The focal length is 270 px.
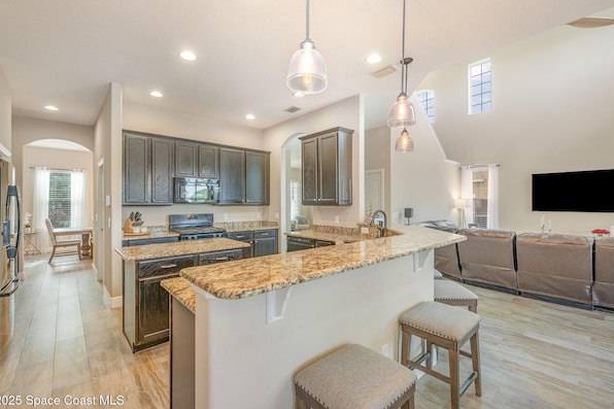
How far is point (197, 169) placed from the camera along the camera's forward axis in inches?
188

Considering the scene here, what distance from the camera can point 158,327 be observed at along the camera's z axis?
2677 millimetres

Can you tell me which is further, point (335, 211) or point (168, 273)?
point (335, 211)

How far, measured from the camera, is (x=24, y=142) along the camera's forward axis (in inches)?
203

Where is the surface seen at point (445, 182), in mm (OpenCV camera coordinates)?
(4146, -654, 7988)

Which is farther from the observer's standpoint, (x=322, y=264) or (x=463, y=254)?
(x=463, y=254)

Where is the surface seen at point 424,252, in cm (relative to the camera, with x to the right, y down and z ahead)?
(98, 40, 223)

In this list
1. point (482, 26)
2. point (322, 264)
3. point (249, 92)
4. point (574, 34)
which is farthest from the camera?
point (574, 34)

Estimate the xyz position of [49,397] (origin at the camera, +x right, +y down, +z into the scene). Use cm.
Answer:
(-191, 143, 208)

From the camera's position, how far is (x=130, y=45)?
275 cm

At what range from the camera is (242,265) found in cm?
139

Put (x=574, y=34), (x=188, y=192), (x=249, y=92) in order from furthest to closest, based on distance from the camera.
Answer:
(x=574, y=34) > (x=188, y=192) > (x=249, y=92)

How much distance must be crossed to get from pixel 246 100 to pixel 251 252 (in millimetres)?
2626

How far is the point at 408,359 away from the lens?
1.96 metres

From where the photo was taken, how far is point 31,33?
256 cm

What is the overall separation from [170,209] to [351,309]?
416 centimetres

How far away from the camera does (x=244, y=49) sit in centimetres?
280

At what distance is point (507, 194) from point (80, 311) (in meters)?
9.57

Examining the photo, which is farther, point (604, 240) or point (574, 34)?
point (574, 34)

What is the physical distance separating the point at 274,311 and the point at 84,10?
2.83 m

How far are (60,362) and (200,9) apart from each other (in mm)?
3303

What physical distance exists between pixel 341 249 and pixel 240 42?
2.27 metres

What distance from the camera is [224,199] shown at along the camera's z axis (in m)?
5.15
